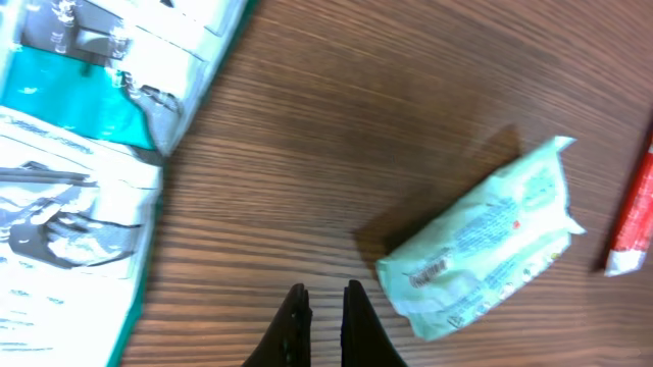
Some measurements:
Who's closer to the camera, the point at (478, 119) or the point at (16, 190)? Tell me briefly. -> Should be the point at (16, 190).
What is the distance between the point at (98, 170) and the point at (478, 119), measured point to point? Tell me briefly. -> Roughly 17.6 centimeters.
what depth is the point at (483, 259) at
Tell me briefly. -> Somewhere near 18.7 centimeters.
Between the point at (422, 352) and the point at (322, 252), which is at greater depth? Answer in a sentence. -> It would be the point at (422, 352).
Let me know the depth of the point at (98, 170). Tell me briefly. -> 10.9 centimeters from the camera.
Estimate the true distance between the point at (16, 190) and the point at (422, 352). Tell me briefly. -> Close to 24.5 centimeters.
